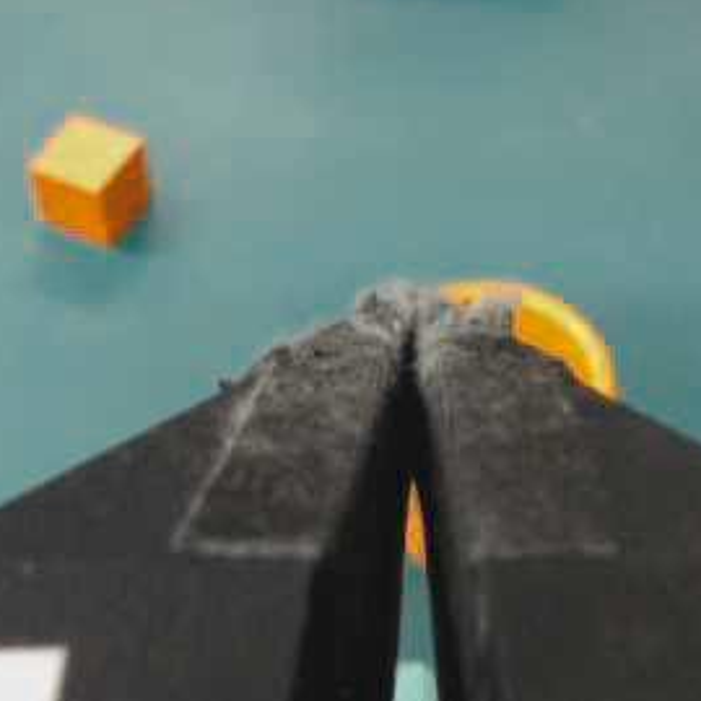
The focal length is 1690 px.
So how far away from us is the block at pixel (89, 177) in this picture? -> Approximately 48.9 centimetres
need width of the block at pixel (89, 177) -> Approximately 3.8 centimetres
